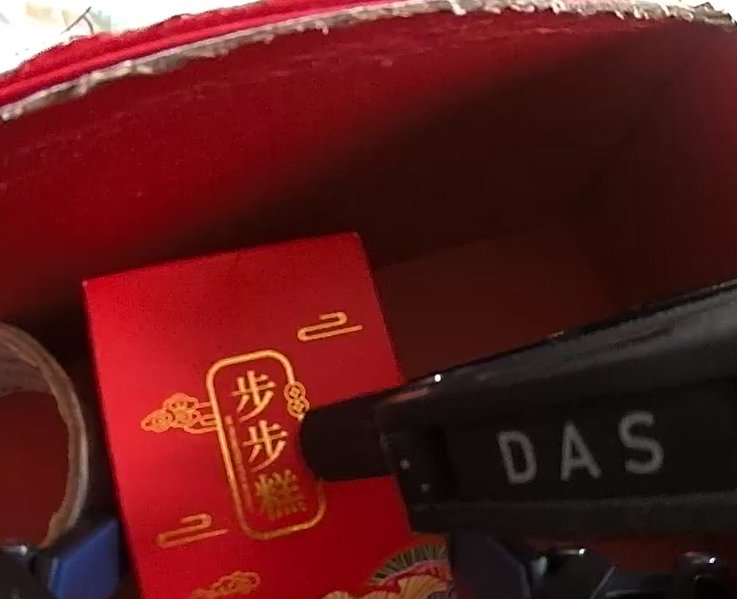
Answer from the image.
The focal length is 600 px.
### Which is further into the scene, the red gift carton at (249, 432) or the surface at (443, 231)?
The surface at (443, 231).

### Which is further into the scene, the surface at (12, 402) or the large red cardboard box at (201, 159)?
The surface at (12, 402).

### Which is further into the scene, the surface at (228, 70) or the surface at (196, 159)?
The surface at (196, 159).

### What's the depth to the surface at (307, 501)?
~134 millimetres.

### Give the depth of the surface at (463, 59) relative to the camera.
~133 millimetres.

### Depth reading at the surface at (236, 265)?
~149 millimetres.

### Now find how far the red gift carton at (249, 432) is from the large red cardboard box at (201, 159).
~65 millimetres.

